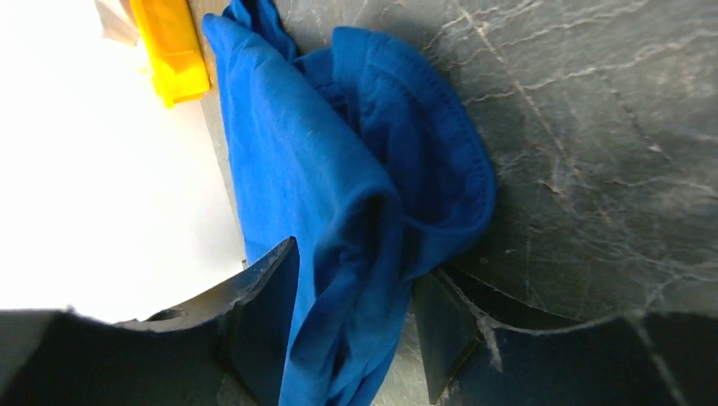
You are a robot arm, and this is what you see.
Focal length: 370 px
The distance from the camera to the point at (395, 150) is 0.121 m.
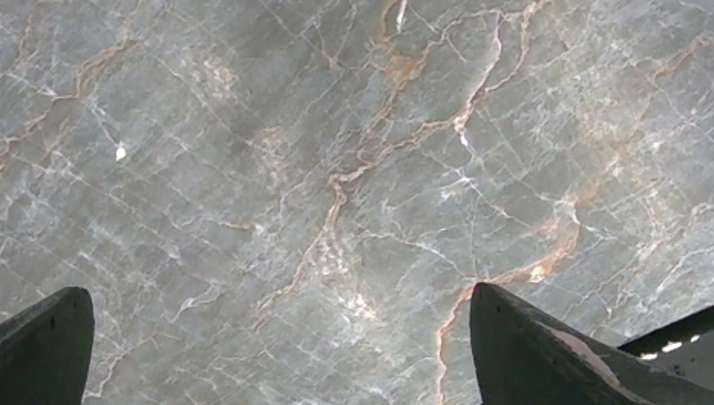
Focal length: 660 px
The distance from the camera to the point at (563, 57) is 0.231 m.
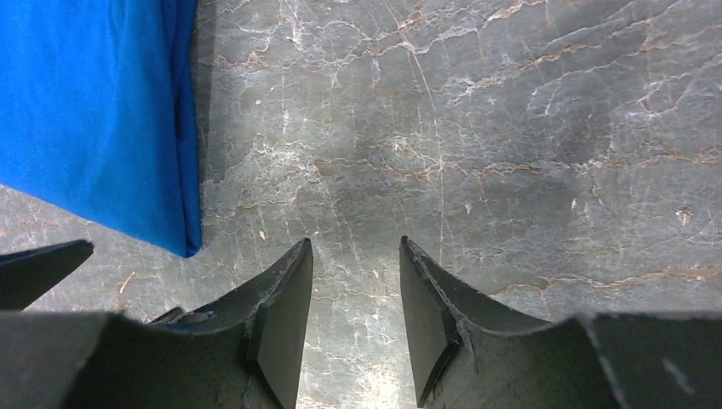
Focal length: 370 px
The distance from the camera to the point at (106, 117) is 0.214 m.
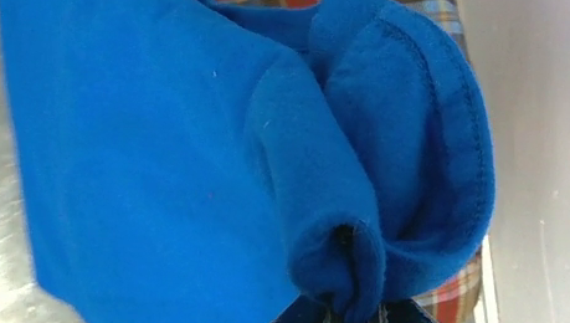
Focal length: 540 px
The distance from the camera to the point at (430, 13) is 0.320 m.
